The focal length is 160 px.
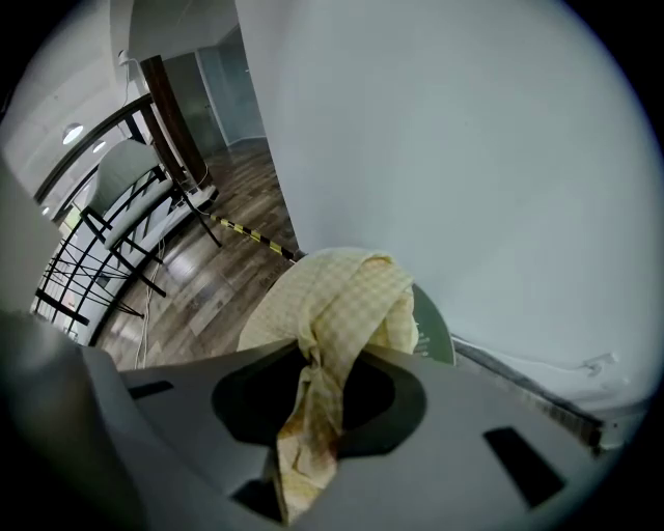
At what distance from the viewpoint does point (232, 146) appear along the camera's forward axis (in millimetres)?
2522

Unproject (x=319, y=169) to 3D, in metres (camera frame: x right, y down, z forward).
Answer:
(-0.010, -0.185, 0.275)

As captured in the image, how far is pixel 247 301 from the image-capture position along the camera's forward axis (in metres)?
0.621

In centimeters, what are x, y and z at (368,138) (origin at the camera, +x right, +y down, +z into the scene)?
(6.2, -17.6, 17.9)

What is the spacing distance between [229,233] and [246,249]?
217 mm

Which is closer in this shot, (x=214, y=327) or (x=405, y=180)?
(x=405, y=180)

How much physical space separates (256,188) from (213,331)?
3.650 ft

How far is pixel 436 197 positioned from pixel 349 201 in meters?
0.159

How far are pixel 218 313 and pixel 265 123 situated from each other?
70.1 cm

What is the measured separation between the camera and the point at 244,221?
0.926 metres

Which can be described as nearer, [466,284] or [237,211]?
[466,284]

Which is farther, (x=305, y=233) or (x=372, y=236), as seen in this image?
(x=305, y=233)

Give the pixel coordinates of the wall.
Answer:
[497,155]

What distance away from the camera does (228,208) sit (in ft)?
3.404

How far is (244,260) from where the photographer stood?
0.744 metres

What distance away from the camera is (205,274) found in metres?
0.714

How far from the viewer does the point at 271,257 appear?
0.742 metres

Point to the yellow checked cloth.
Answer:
(348,295)

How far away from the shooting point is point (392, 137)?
0.160 m
